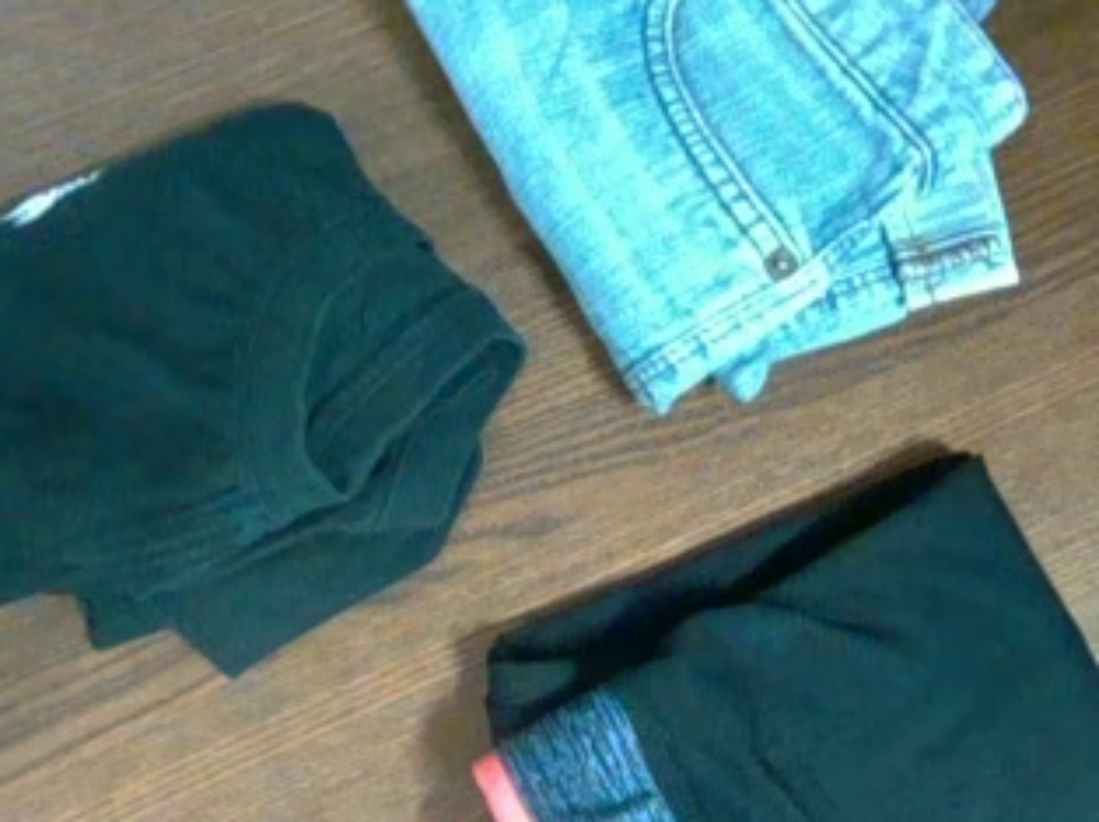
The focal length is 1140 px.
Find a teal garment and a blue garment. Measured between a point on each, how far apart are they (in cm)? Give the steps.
Teal garment: at (211, 358), depth ≈ 33.7 cm
Blue garment: at (740, 92), depth ≈ 35.0 cm
Gap across the image ≈ 17.9 cm
Depth gap = 35.0 - 33.7 = 1.3 cm
Distance = √(gap across the image² + depth gap²) = √(17.9² + 1.3²) = 17.9 cm
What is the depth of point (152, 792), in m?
0.347
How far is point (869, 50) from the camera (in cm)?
34.7
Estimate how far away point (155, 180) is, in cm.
35.2
